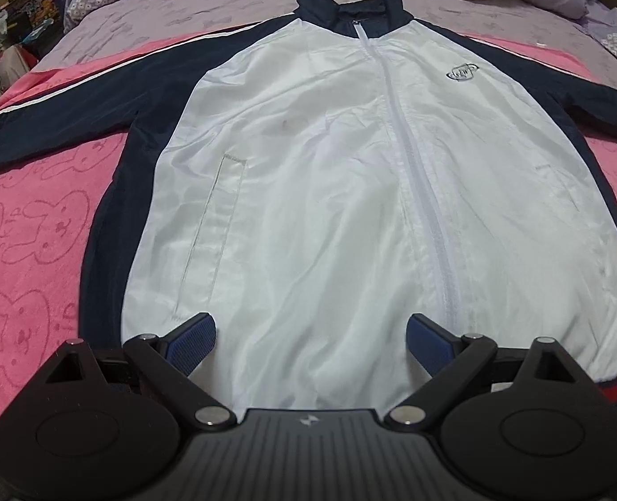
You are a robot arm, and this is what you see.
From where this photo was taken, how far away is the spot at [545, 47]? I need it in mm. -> 476
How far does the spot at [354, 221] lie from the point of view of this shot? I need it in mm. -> 196
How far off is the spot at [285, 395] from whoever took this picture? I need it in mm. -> 142
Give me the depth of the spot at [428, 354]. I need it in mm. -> 121
